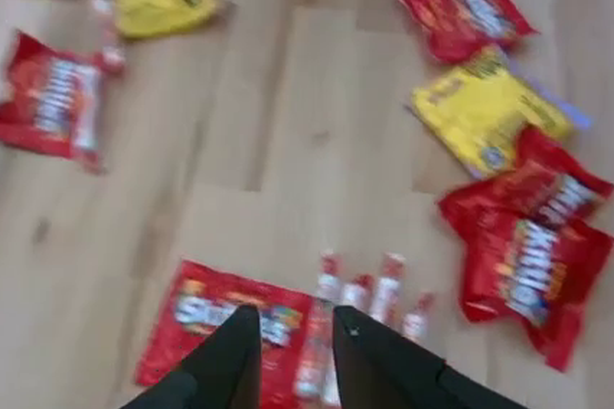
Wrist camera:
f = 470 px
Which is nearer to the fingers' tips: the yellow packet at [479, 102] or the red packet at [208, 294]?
the red packet
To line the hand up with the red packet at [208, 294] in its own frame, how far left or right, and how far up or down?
3.6 cm left / 5.6 cm down
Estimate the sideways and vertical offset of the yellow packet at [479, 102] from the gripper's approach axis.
12.2 cm right / 4.0 cm up
